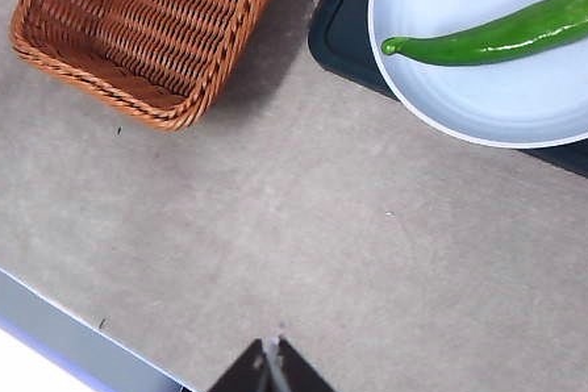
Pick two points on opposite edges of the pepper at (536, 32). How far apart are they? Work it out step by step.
True span ≈ 2.9 cm
Edges: (528, 6), (542, 51)
Apparent span = √((542 - 528)² + (51 - 6)²) = 47 px
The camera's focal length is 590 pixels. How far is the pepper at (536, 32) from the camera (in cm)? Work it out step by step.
Depth = focal length · true span / apparent span = 590 · 2.9 / 47 = 36.4 cm
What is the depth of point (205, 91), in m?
0.393
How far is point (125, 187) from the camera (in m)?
0.480
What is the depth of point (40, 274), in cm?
49.7
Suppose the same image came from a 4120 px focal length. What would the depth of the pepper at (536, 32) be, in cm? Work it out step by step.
Depth = focal length · true span / apparent span = 4120 · 2.9 / 47 = 254.2 cm
